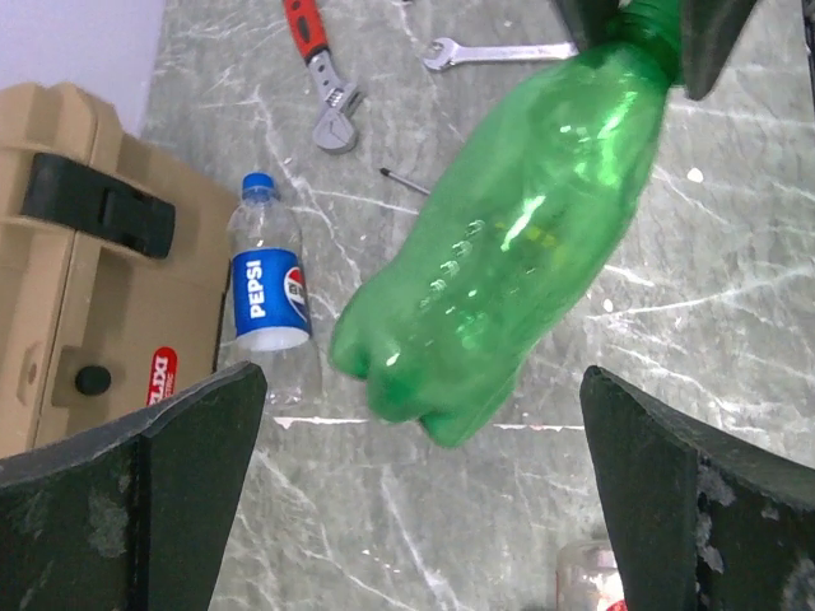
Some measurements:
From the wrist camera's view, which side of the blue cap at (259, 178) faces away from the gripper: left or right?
left
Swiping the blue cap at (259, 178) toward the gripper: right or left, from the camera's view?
right
